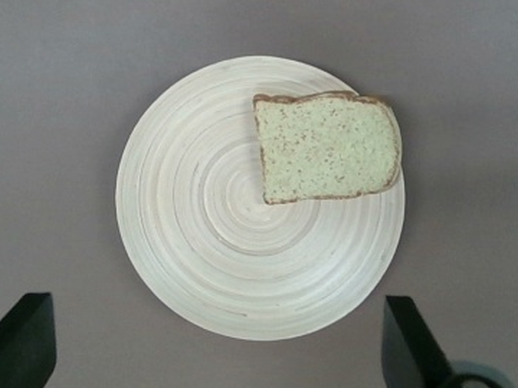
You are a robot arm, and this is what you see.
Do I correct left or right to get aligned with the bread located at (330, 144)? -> The answer is right.
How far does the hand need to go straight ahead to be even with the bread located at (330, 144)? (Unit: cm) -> 40.4 cm forward.
